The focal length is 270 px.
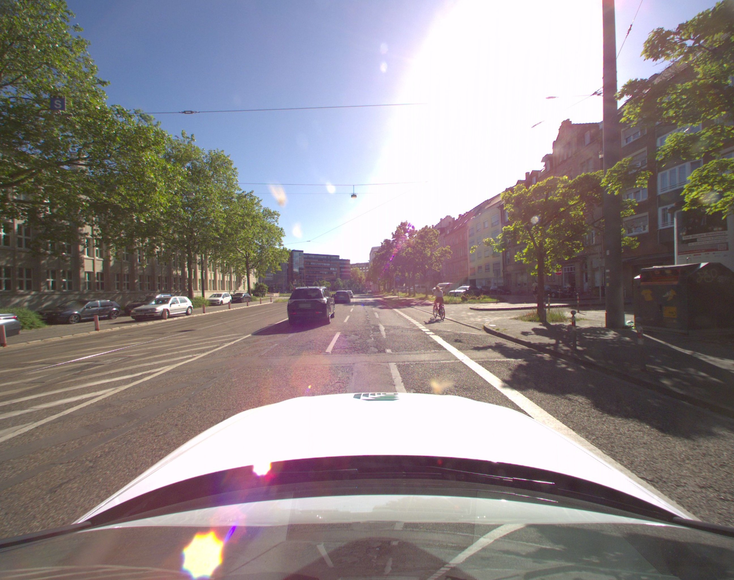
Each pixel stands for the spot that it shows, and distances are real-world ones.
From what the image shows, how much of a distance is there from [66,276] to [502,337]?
38.1m

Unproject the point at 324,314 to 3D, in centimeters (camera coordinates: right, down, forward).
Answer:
(-194, 104, 1111)

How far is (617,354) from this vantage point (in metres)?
5.70

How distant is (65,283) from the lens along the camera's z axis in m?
26.3

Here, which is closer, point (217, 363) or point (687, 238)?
point (217, 363)

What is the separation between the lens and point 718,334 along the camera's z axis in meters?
6.81

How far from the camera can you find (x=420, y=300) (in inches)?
1139

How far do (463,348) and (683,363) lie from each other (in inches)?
154

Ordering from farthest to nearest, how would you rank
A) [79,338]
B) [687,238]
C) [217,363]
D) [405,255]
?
[405,255]
[79,338]
[687,238]
[217,363]

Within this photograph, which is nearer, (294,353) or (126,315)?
(294,353)

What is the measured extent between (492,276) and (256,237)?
40285mm

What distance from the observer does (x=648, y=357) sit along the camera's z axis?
540cm

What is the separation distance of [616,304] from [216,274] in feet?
194

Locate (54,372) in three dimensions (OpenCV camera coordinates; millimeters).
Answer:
(-6632, 1728, 5727)

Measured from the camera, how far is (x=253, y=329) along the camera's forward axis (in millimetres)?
11205

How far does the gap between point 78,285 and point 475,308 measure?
37.2m

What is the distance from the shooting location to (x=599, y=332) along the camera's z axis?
7980mm

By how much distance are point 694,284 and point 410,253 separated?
27.8m

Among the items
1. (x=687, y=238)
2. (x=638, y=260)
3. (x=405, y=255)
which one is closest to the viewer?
(x=687, y=238)

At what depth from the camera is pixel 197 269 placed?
155ft

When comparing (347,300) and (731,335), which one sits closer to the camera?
(731,335)

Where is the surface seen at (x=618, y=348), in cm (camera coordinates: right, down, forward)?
(551, 132, 614)

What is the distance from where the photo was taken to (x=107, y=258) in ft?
100
